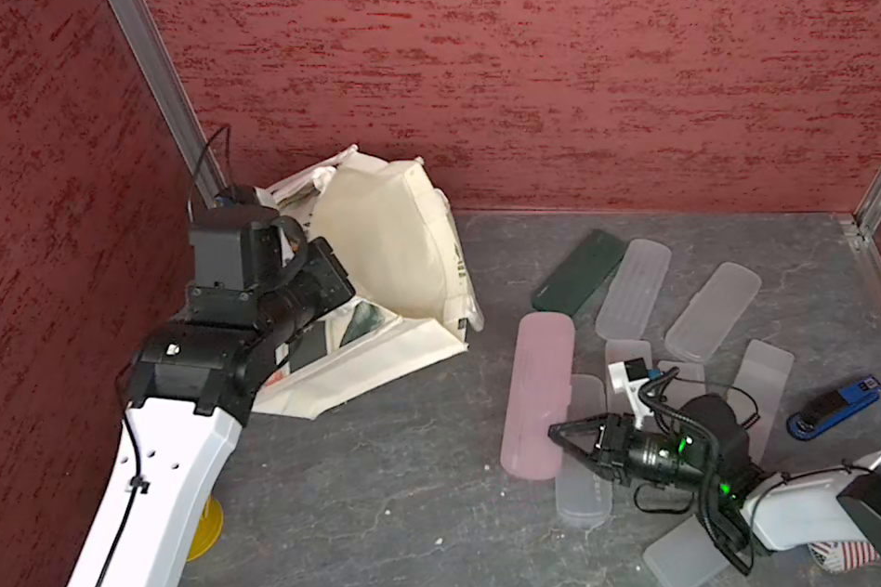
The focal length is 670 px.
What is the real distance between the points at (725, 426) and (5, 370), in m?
0.778
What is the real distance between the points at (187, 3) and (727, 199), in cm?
92.9
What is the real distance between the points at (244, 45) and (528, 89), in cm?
42.9
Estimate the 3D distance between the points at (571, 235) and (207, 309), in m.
0.773
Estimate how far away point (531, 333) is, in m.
0.889
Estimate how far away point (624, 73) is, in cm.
102.5
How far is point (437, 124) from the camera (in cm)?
110.7
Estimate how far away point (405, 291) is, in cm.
90.3
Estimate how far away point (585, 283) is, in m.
1.132
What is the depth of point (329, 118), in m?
1.096
